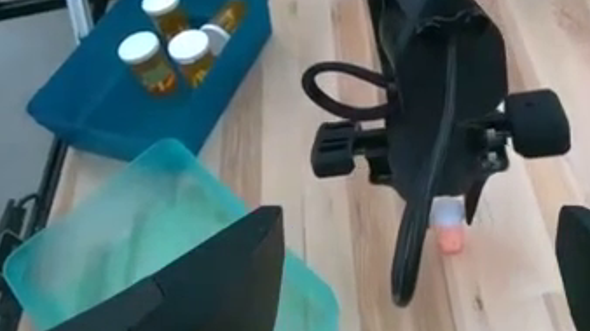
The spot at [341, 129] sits 0.432 meters from the camera.
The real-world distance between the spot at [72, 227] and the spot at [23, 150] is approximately 1.571 meters.
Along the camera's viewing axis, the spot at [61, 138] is 0.692 meters out.
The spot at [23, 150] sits 1.974 meters from the camera.
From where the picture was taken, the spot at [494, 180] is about 0.533 meters away.
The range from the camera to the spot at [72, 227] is 0.563 meters.
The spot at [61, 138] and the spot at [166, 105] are 0.124 meters apart.
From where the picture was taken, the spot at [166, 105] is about 0.701 meters away.
